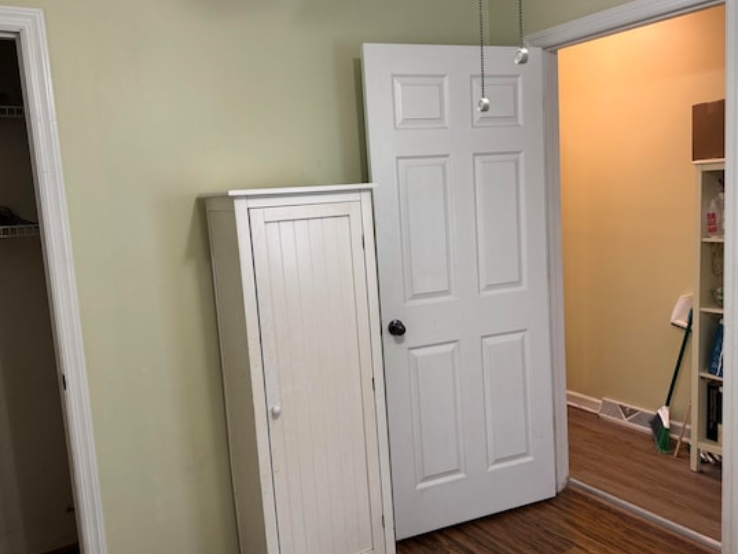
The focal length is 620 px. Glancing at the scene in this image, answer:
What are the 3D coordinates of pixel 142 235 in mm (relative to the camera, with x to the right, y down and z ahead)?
(-789, -144, 2189)

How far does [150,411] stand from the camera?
88.7 inches

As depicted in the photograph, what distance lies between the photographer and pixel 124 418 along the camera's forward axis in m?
2.21

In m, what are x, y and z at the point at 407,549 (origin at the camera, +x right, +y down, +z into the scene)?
(0.16, 1.12, 2.57)

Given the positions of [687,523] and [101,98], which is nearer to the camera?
[101,98]

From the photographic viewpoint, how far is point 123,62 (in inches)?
82.8

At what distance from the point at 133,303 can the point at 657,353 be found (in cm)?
278

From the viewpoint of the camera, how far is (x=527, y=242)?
2672 millimetres

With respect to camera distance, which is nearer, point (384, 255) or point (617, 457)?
point (384, 255)

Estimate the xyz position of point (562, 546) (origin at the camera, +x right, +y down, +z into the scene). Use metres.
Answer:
(0.78, 1.08, 2.49)

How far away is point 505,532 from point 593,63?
267 cm

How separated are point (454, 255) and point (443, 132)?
1.64ft

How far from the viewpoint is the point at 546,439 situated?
2811 millimetres

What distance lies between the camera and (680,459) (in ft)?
10.4

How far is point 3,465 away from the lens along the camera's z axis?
267 centimetres

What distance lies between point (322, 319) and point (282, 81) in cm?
95

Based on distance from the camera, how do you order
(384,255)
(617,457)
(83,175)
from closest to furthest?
(83,175), (384,255), (617,457)

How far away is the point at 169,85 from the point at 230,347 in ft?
3.09

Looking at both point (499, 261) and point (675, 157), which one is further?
point (675, 157)

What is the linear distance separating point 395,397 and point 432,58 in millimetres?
1374

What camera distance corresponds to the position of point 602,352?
12.4ft

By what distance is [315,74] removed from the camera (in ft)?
8.03

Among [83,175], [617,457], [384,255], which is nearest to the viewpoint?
[83,175]
